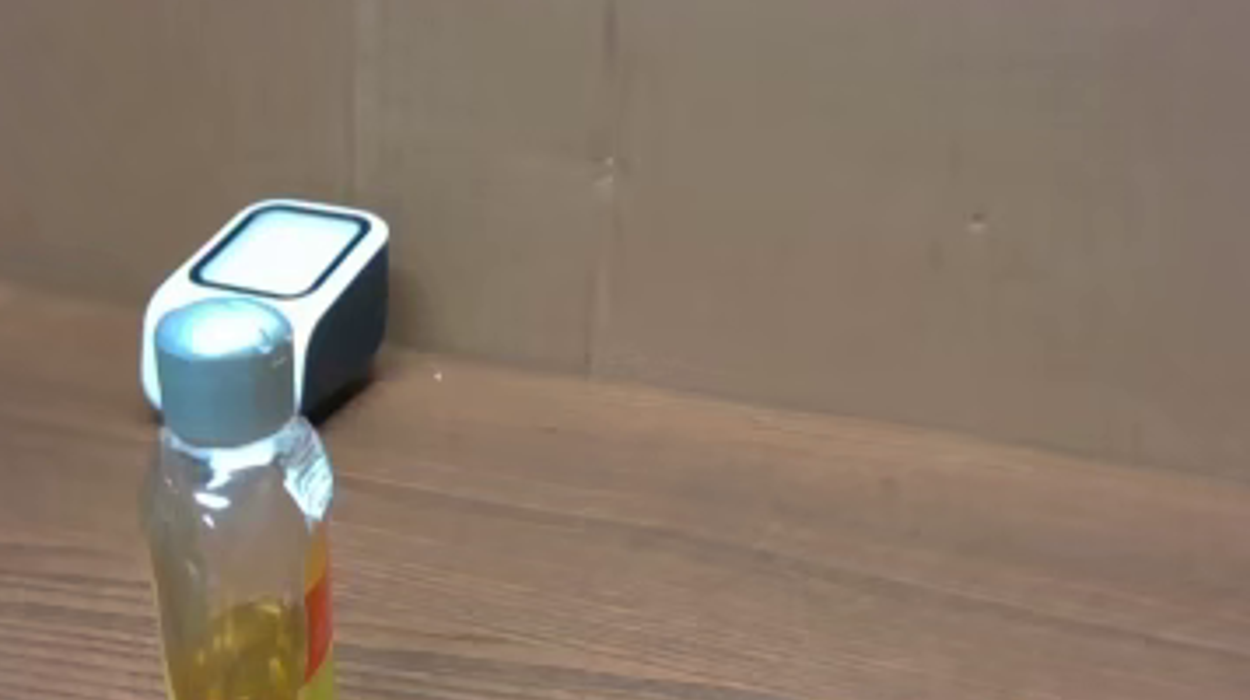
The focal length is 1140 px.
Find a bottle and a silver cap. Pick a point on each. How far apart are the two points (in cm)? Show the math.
Bottle: at (239, 491), depth ≈ 26.0 cm
Silver cap: at (222, 337), depth ≈ 25.3 cm
Offset in the image plane ≈ 3.5 cm
Depth offset = 26.0 − 25.3 = 0.7 cm
Total distance = √(offset in the image plane² + depth offset²) = √(3.5² + 0.7²) = 3.6 cm
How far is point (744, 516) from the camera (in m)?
0.52
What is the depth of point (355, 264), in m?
0.57
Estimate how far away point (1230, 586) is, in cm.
49.0
